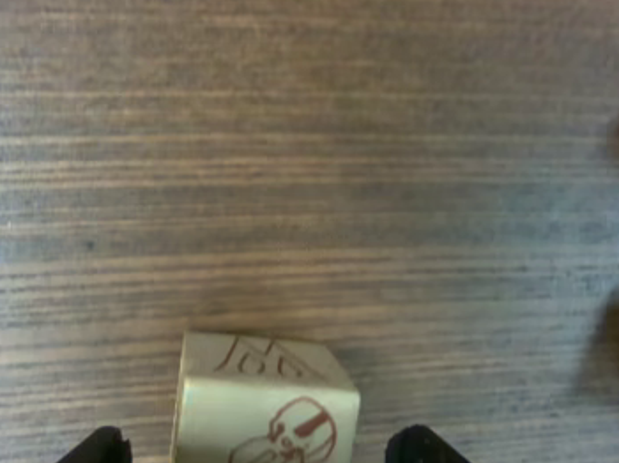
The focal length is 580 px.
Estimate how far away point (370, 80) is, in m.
0.119
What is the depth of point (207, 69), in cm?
11.4
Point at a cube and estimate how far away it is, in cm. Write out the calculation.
Pixel: (269, 400)
Opposite edges: (173, 434), (350, 447)
Size in pixels = √((350 - 173)² + (447 - 434)²) = 177 px
Physical size ≈ 2.9 cm
Distance from the camera = focal length × physical size / size in pixels = 580 × 2.9 / 177 = 9.5 cm
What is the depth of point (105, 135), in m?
0.113
